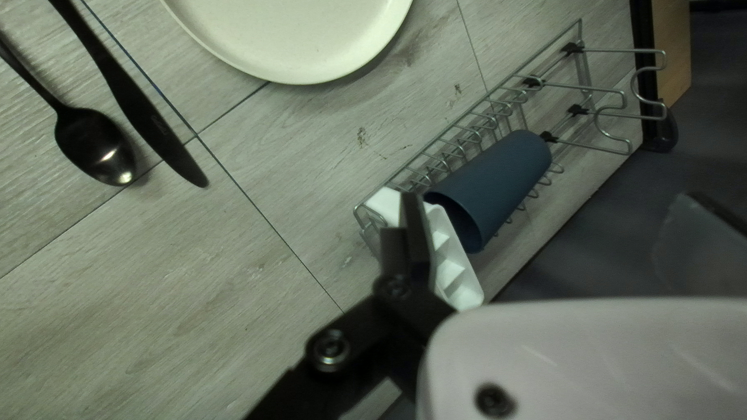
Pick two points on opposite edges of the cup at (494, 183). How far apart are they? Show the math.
Physical size ≈ 7.3 cm
Edge pixels: (474, 158), (515, 208)
Size in pixels = √((515 − 474)² + (208 − 158)²) = 65 px
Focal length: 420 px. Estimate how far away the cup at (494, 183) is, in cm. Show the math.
Depth = focal length × physical size ÷ size in pixels = 420 × 7.3 ÷ 65 = 47.2 cm
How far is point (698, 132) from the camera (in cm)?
72.8
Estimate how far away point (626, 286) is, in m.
0.616
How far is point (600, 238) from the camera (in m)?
0.683
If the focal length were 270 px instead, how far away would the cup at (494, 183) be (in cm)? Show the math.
Depth = focal length × physical size ÷ size in pixels = 270 × 7.3 ÷ 65 = 30.3 cm
